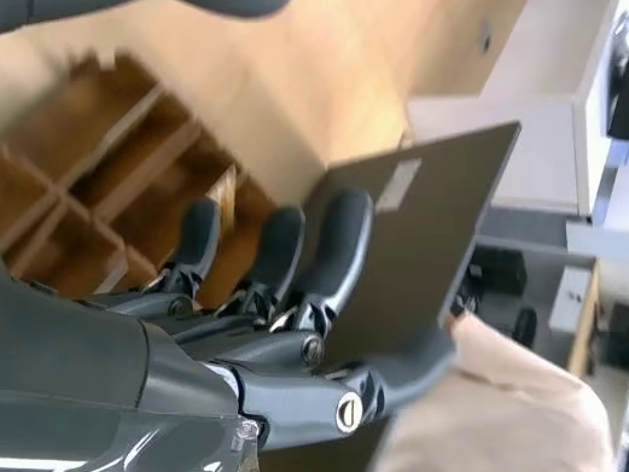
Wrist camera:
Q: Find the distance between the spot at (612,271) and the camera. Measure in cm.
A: 306.1 centimetres
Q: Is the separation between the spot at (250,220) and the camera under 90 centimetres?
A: yes
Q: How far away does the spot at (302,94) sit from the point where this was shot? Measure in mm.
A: 590 millimetres
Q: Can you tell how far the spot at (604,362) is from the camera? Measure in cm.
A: 301.3 centimetres
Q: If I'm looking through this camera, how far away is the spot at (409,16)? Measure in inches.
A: 30.1 inches
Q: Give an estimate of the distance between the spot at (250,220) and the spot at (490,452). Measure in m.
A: 0.708 metres
